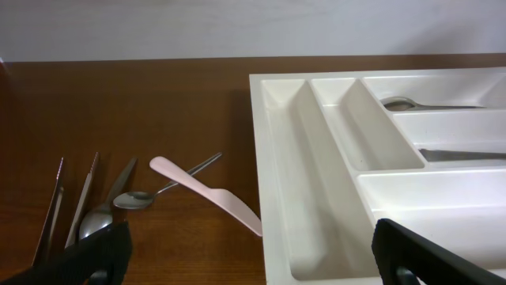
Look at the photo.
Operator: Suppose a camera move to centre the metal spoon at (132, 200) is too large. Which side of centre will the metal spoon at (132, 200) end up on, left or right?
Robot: Right
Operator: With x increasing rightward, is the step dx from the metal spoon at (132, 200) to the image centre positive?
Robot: Yes
